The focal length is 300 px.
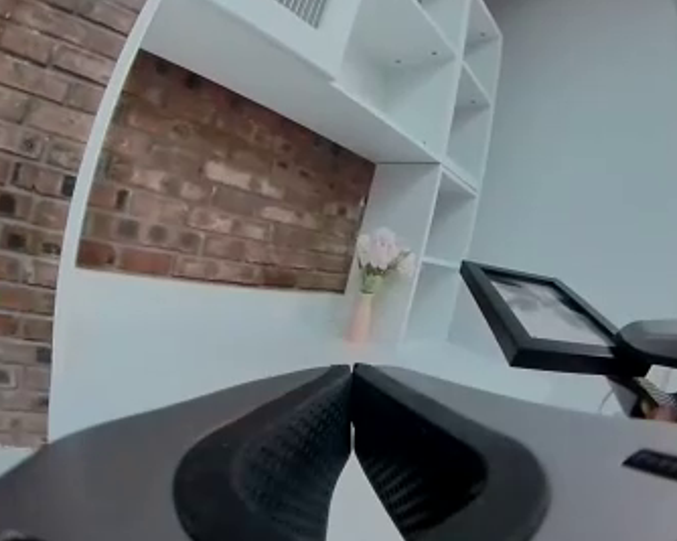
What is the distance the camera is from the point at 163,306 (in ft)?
1.946

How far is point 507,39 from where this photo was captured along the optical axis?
111.9 centimetres

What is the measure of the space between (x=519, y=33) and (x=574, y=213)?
0.946m

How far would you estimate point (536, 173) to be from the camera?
1059 mm

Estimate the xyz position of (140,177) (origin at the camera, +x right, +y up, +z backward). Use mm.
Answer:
(-417, 181, -559)

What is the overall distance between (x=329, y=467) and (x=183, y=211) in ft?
2.205

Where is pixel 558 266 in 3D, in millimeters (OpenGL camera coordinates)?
(815, -12, -1003)

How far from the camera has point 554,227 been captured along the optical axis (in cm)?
101.5

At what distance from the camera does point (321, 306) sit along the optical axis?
895 mm

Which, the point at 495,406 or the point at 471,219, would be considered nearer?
the point at 495,406

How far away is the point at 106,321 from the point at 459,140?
44.17 inches

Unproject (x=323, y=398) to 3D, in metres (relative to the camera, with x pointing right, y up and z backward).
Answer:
(-0.005, -0.040, -0.096)

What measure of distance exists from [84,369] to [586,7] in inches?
80.75

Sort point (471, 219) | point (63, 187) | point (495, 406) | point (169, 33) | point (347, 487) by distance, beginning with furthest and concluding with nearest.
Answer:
point (471, 219) → point (63, 187) → point (169, 33) → point (347, 487) → point (495, 406)

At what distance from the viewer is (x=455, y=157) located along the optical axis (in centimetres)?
97.9

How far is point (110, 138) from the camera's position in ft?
1.621

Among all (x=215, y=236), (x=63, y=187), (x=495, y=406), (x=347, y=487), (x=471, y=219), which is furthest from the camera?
(x=471, y=219)

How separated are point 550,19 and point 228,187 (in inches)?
64.14

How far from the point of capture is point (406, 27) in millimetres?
618

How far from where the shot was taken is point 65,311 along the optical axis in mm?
302

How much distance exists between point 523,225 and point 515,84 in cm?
66.9

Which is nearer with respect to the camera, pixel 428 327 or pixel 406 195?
pixel 406 195

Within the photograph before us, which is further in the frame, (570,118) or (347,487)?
(570,118)
